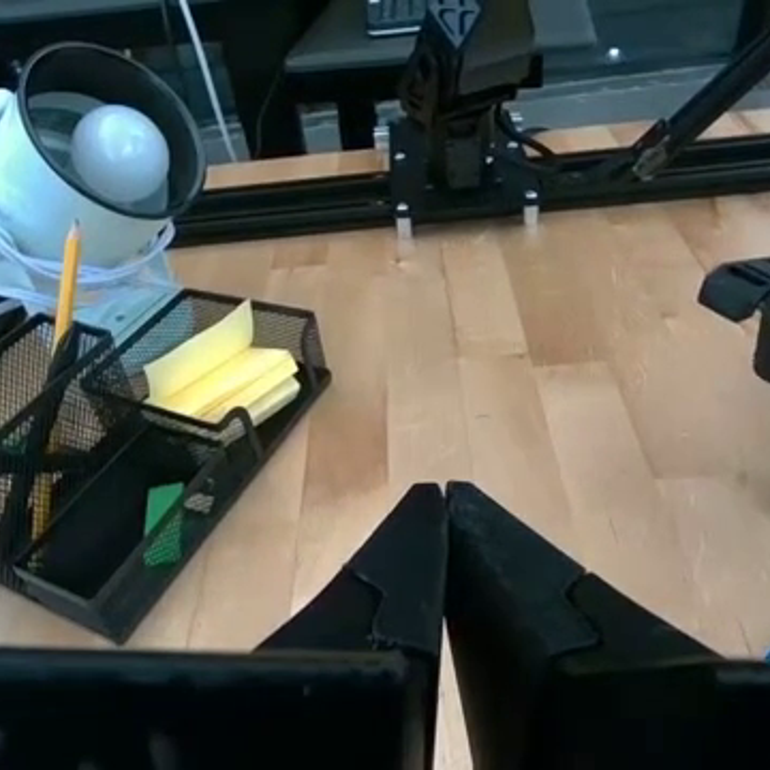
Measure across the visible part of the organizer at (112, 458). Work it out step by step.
Actual size ≈ 15.0 cm
Edge pixels: (10, 336), (228, 510)
Apparent size = √((228 - 10)² + (510 - 336)²) = 279 px
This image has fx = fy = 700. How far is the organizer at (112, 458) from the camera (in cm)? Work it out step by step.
Distance = focal length × actual size / apparent size = 700 × 15.0 / 279 = 37.6 cm
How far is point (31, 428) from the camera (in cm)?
32.3
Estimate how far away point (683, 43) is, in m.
3.029
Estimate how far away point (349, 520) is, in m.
0.364
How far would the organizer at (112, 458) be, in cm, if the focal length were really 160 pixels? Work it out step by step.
Distance = focal length × actual size / apparent size = 160 × 15.0 / 279 = 8.6 cm
